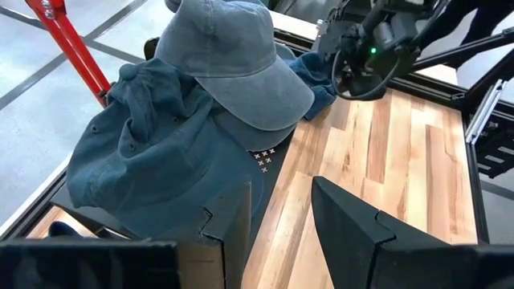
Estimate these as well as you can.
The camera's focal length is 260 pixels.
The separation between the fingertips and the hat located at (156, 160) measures 6 in.
